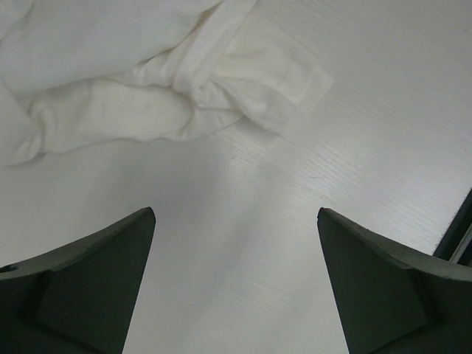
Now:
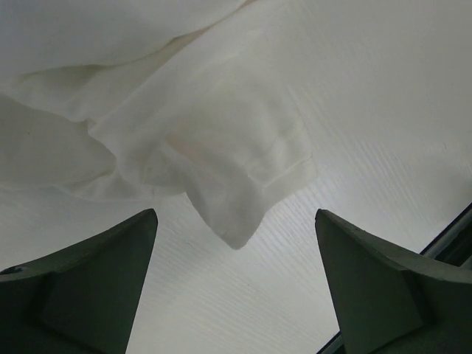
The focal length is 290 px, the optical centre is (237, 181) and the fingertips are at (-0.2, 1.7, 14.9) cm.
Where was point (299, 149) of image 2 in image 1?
[308, 65]
